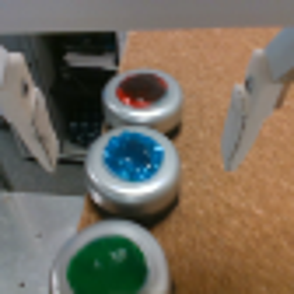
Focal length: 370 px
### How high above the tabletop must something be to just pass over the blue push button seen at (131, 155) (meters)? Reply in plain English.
It reaches 0.045 m.

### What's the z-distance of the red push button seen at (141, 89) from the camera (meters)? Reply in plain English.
0.306 m.

